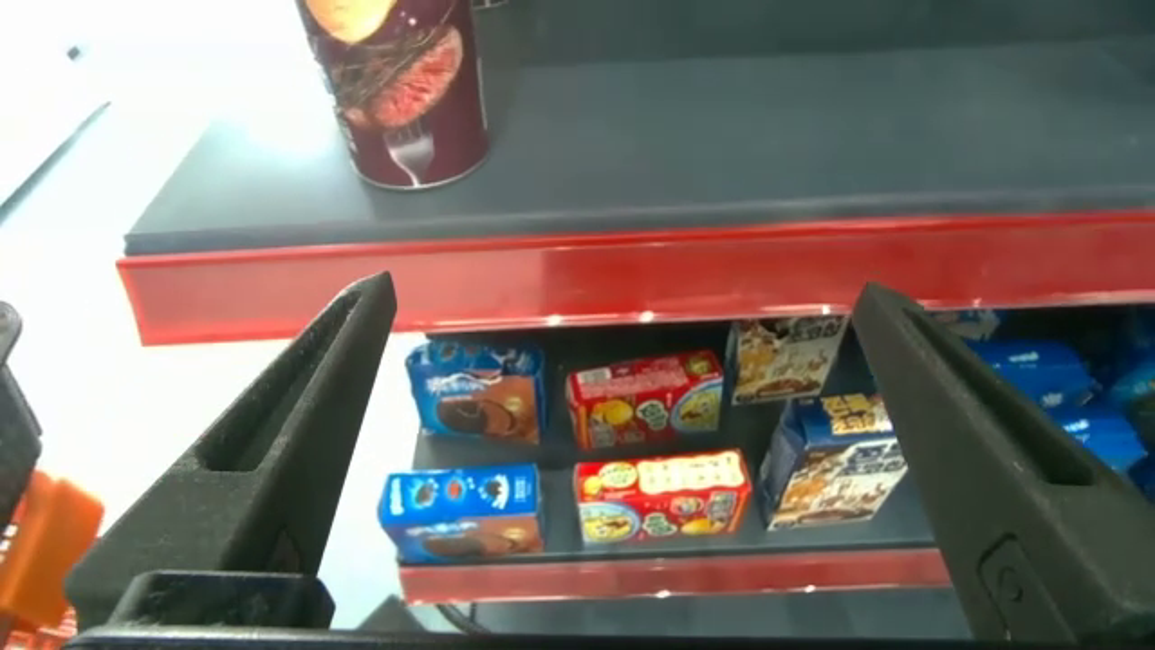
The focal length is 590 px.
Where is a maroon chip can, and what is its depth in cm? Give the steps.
Position in the image: (394, 46)
Edge pixels: (333, 97), (480, 81)
Size in pixels = sqrt((480 - 333)^2 + (97 - 81)^2) = 148 px
True size ≈ 5.9 cm
Depth = focal length * true size / size in pixels = 590 * 5.9 / 148 = 23.5 cm
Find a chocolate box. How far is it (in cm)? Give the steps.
Position in the image: (455, 513)
Edge pixels: (379, 520), (538, 510)
Size in pixels = sqrt((538 - 379)^2 + (520 - 510)^2) = 159 px
True size ≈ 13.3 cm
Depth = focal length * true size / size in pixels = 590 * 13.3 / 159 = 49.4 cm
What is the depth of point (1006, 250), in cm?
24.4
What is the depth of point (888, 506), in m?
0.572
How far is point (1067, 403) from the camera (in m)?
0.527
